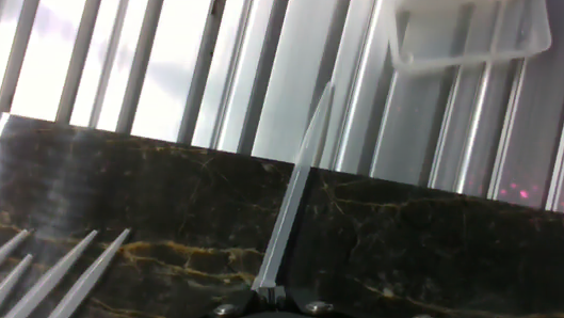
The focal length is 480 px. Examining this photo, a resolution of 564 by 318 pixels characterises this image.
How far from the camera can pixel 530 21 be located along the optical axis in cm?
33.4

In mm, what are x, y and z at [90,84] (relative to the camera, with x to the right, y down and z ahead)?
(-126, -49, 318)

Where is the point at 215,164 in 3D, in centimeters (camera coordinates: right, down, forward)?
(-4.3, 0.4, 31.6)

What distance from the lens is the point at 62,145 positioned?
313mm

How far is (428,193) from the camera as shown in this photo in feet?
1.054

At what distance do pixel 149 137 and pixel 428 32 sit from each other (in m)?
0.200

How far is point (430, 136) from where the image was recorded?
1.069 ft

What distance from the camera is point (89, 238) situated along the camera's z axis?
1.011 ft

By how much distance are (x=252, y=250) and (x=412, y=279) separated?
0.106 meters

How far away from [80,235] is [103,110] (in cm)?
8.2

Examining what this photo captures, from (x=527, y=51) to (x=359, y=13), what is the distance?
11.8 cm

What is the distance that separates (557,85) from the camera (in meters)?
0.333

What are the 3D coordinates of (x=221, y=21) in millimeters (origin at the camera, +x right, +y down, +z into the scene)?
(-41, -92, 326)

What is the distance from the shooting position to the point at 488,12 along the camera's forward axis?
0.333m

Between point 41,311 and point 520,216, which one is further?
point 520,216

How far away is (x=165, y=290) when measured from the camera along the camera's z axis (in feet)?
1.011

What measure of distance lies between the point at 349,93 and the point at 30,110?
0.210 m

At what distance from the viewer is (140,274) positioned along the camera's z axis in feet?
1.011

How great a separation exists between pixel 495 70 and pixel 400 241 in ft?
0.439
